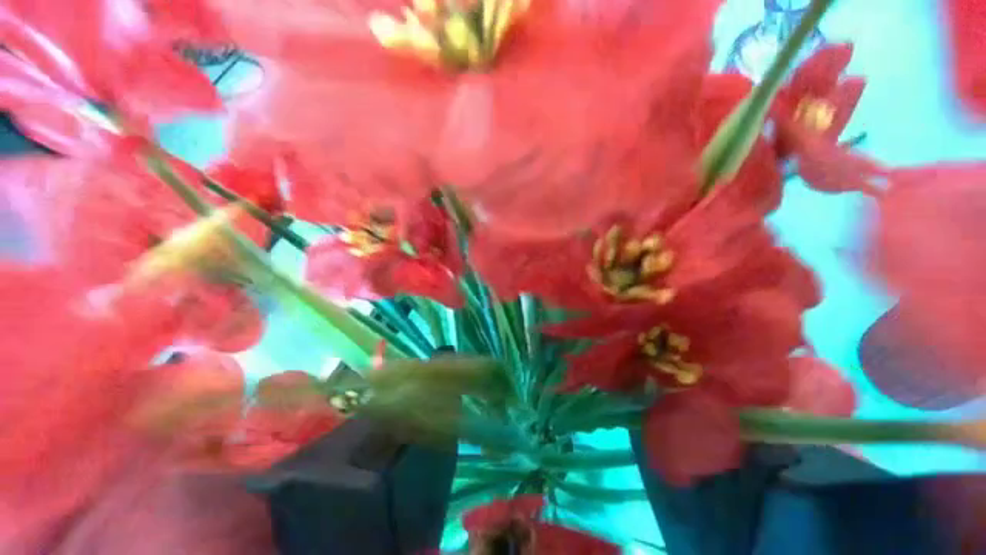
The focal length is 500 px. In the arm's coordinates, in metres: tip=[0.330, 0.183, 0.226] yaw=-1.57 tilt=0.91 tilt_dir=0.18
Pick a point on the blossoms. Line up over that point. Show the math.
Blossoms: pixel (647, 262)
Where the gripper would land: (543, 369)
Error right in the picture ≈ 0.022 m
Error up in the picture ≈ 0.002 m
Picture right, in the arm's axes = (cos(yaw), sin(yaw)) = (cos(-1.57), sin(-1.57)) = (0.001, -1.000)
Picture up, in the arm's axes = (-sin(yaw), cos(yaw)) = (1.000, 0.001)
Move = error right * picture right + error up * picture up = 0.022 * (0.001, -1.000) + 0.002 * (1.000, 0.001) = (0.002, -0.022) m
Goal = tip + move = (0.330, 0.183) + (0.002, -0.022) = (0.332, 0.161) m
Length of the move = sqrt(0.002^2 + (-0.022)^2) = 0.022 m
Already lined up (within 0.02 m)? 0.022 >= 0.02, so no
